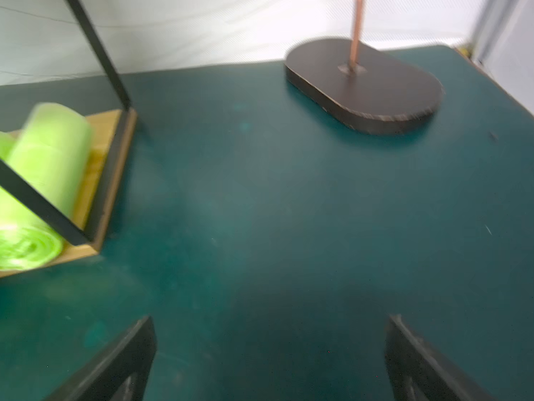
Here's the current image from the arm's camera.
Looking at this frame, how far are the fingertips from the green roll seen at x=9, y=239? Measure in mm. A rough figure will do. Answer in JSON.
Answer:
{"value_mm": 192}
